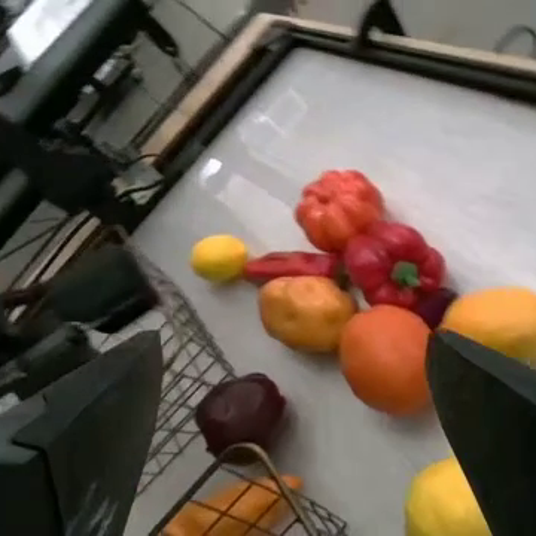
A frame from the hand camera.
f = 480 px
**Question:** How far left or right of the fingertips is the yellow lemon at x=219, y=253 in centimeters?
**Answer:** 4.4 centimetres left.

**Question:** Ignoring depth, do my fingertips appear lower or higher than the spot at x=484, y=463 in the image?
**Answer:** Higher.

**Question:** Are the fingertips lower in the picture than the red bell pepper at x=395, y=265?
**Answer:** Yes.

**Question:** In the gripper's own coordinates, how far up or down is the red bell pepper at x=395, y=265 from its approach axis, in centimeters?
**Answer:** 7.2 centimetres down.

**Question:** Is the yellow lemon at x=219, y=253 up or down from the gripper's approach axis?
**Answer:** Down.

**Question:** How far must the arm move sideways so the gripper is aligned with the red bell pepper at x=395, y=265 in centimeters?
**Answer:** 10.2 centimetres right.

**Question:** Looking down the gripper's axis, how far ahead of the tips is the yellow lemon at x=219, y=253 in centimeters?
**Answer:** 40.4 centimetres.

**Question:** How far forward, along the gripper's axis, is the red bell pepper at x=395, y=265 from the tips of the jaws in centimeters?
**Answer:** 25.7 centimetres.

